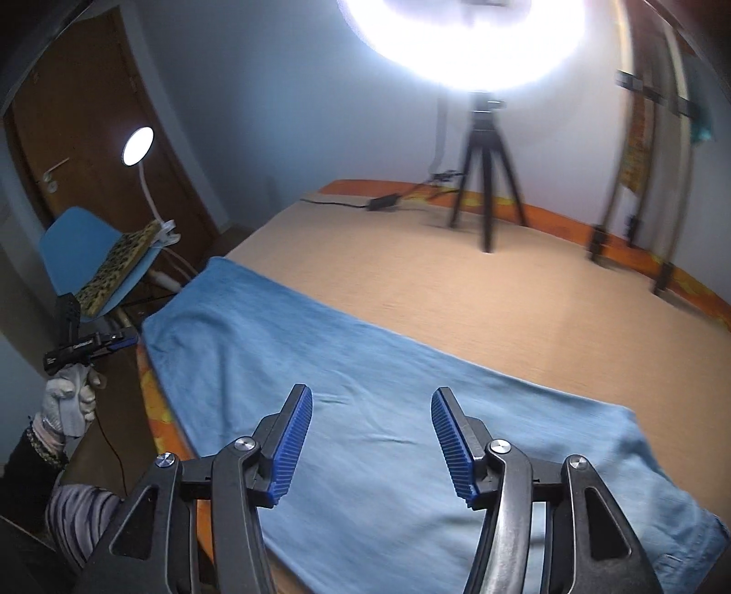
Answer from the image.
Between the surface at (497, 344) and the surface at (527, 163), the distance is 29.2 centimetres.
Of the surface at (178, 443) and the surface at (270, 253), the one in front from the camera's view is the surface at (178, 443).
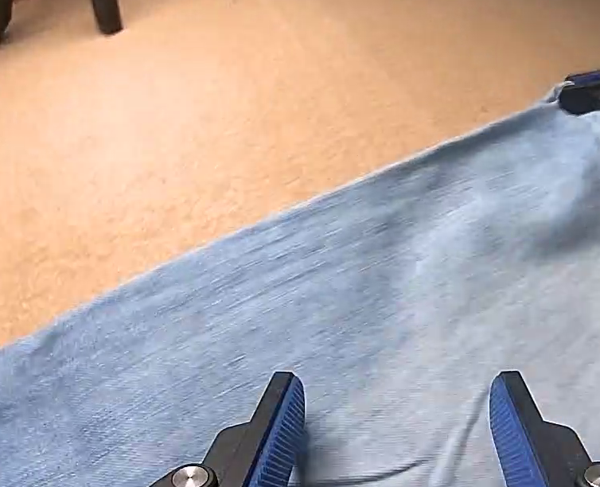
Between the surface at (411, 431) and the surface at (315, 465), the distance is 2.9 centimetres.
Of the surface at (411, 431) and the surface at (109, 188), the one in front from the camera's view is the surface at (411, 431).
